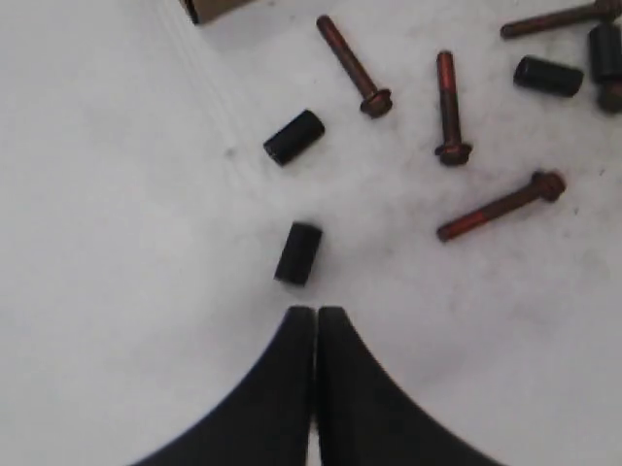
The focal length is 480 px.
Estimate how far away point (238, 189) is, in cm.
29.6
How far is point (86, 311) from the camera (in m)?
0.271
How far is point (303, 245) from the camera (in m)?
0.273
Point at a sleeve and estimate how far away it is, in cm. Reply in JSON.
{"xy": [298, 252], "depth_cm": 27.1}
